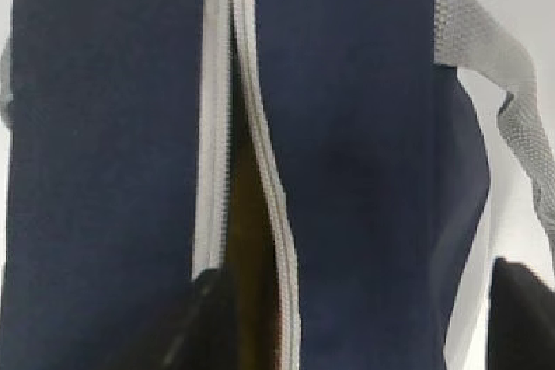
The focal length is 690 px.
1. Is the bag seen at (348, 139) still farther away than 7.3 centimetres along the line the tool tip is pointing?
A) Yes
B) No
B) No
